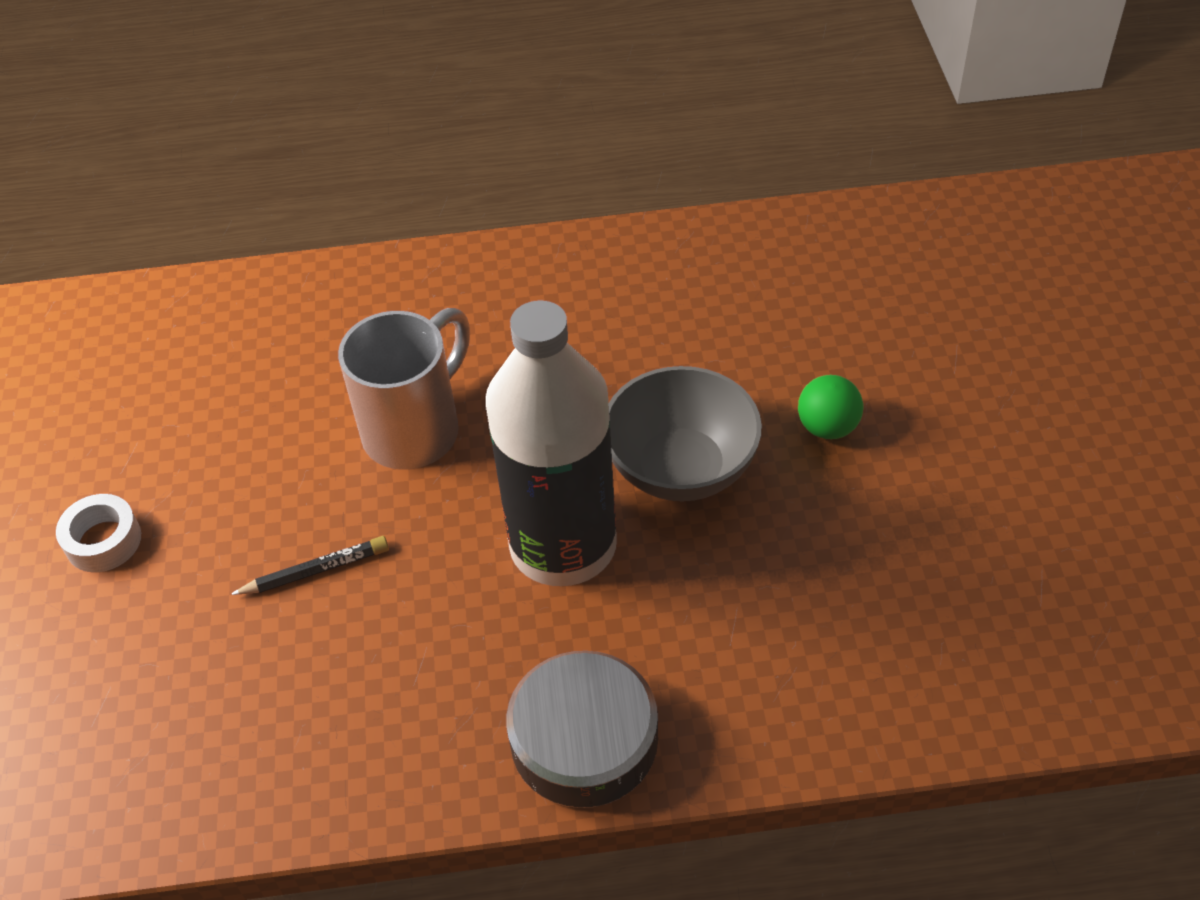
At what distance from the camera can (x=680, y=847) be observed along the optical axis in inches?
58.15

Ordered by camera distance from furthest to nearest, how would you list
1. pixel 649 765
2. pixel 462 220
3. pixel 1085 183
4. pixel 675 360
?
pixel 462 220, pixel 1085 183, pixel 675 360, pixel 649 765

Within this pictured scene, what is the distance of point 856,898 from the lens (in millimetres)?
1435

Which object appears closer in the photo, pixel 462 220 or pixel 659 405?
pixel 659 405

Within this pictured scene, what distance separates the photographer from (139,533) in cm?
92.6

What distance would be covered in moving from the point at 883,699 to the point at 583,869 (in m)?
0.72

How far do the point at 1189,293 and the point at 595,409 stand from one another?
49.6 centimetres

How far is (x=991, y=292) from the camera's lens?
103.3cm

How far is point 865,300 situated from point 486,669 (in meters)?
0.40

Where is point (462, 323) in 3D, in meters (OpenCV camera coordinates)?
(-0.093, -0.085, 0.959)

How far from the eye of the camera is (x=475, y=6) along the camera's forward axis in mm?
2426

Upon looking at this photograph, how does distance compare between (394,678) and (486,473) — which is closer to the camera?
(394,678)

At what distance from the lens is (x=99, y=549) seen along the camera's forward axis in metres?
0.90

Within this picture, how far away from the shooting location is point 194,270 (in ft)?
3.55

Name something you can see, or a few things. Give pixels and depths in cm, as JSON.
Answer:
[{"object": "bottle", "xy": [552, 452], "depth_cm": 78.6}, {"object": "mug", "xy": [412, 406], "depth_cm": 90.7}]

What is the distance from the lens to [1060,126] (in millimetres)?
2165

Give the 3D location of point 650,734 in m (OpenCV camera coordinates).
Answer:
(0.028, 0.157, 0.788)

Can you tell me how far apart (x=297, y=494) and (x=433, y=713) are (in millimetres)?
194
